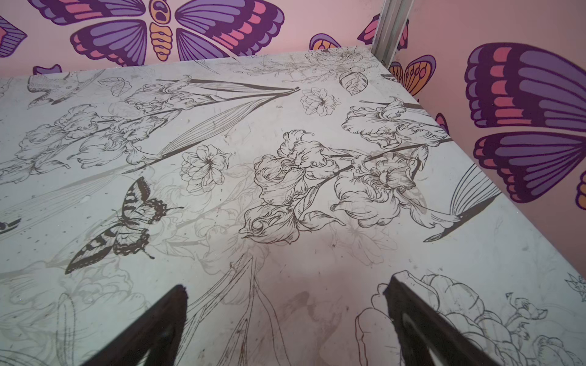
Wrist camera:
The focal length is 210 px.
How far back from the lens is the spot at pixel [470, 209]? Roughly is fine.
Close to 19 cm.
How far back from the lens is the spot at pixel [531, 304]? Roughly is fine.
Close to 15 cm.
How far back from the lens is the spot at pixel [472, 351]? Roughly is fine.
Close to 6 cm.
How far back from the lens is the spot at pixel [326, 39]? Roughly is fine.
Close to 39 cm.
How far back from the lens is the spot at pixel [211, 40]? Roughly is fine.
Close to 36 cm.
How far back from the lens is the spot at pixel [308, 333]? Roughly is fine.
Close to 14 cm.
